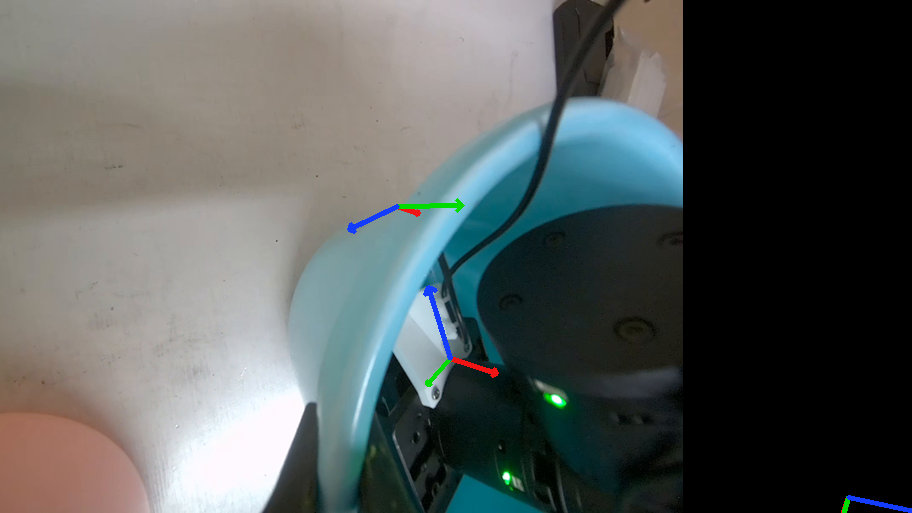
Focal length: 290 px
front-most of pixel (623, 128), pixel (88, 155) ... Pixel (623, 128).
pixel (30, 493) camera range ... 17.8 centimetres.
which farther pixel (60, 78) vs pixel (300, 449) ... Pixel (60, 78).
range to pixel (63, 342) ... 18.9 centimetres.
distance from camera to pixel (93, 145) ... 19.6 centimetres.
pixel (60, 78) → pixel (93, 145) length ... 4.5 centimetres.
